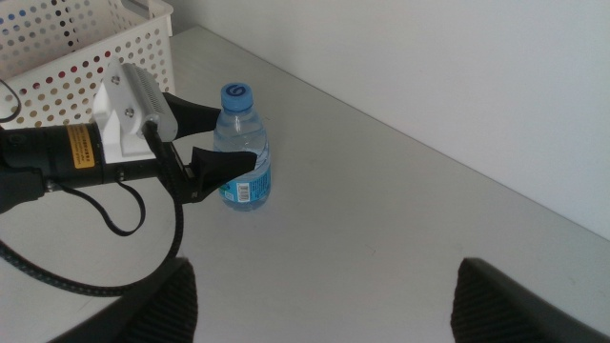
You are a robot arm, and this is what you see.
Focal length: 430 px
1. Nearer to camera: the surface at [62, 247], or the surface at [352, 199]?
The surface at [62, 247]
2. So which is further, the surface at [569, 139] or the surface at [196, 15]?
The surface at [196, 15]
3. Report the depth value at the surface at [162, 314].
Approx. 9.4 cm
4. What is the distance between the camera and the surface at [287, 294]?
Approx. 46.3 cm
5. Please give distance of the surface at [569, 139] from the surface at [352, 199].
Approx. 26.2 cm
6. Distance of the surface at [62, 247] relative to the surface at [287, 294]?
Approx. 25.9 cm
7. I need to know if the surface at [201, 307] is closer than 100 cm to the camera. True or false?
True
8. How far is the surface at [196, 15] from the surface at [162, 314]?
Approx. 81.6 cm
